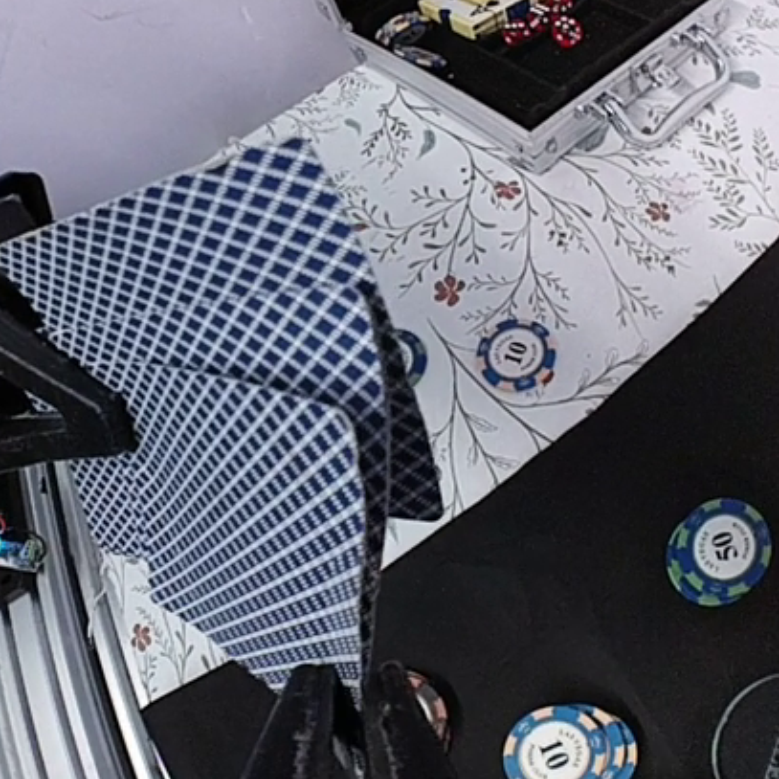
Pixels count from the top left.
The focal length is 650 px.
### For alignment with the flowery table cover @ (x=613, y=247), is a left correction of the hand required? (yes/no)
No.

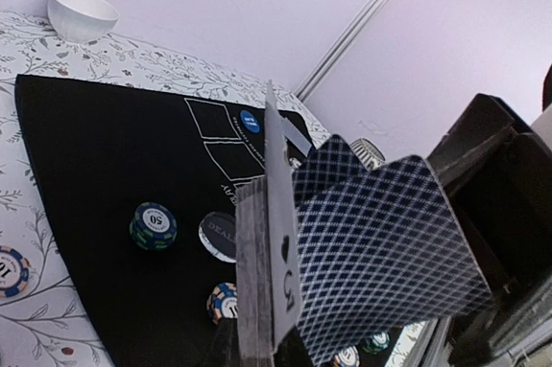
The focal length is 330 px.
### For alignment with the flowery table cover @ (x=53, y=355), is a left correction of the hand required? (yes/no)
Yes.

